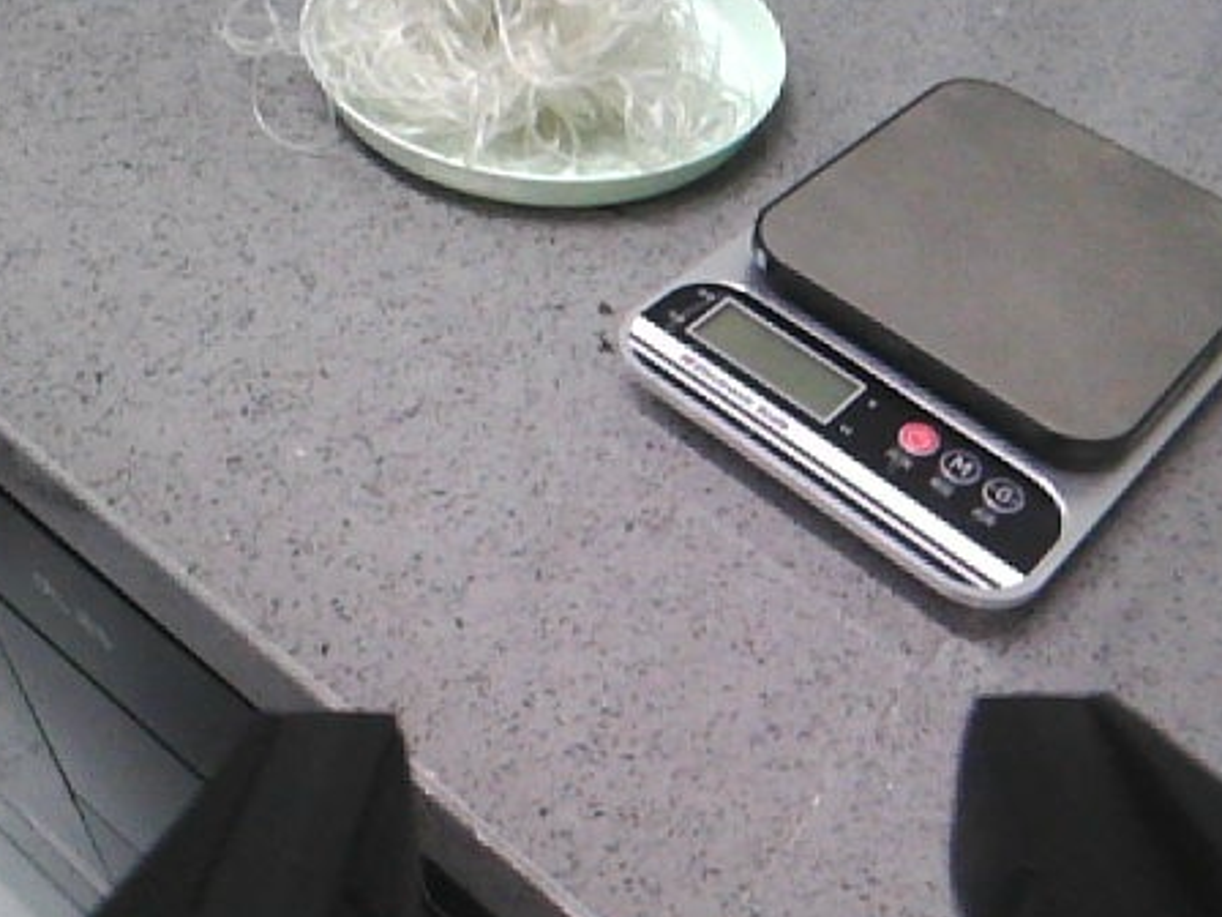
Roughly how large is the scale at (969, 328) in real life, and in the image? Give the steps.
Actual size ≈ 14.1 cm
Edges: (806, 177), (1144, 467)
Size in pixels = √((1144 − 806)² + (467 − 177)²) = 445 px
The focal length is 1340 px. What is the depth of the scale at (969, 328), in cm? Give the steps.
Depth = focal length × actual size ÷ size in pixels = 1340 × 14.1 ÷ 445 = 42.5 cm
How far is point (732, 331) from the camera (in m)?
0.414
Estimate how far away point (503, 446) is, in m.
0.401
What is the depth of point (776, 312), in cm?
42.1
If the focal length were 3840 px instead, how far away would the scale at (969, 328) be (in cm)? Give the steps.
Depth = focal length × actual size ÷ size in pixels = 3840 × 14.1 ÷ 445 = 121.7 cm
